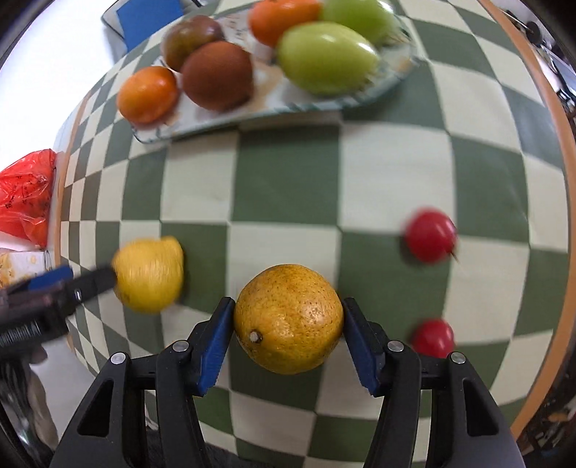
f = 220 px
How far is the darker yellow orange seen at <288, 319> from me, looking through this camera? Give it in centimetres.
8.1 cm
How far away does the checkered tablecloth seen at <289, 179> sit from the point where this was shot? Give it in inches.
6.0 in
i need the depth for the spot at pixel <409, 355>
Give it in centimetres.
6.3 cm
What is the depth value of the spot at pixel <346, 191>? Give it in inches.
5.6 in
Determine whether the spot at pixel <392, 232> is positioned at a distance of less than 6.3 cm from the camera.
No
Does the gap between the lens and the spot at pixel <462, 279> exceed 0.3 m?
No
